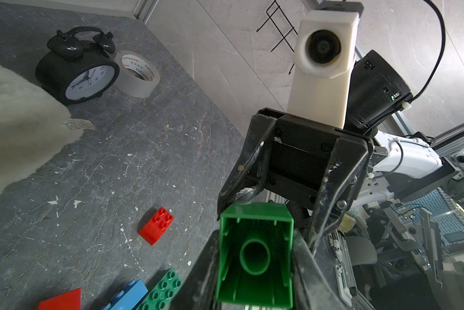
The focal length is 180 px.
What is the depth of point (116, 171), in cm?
33.4
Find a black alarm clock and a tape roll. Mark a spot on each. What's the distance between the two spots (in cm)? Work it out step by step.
Black alarm clock: at (77, 71), depth ≈ 28.3 cm
Tape roll: at (137, 80), depth ≈ 42.3 cm
Difference across the image ≈ 2.8 cm
Depth difference = 42.3 - 28.3 = 14.0 cm
Distance = √(difference across the image² + depth difference²) = √(2.8² + 14.0²) = 14.3 cm
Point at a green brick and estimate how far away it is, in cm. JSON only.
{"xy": [159, 296], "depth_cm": 27.1}
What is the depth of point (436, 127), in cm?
65.4
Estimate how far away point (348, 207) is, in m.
0.14
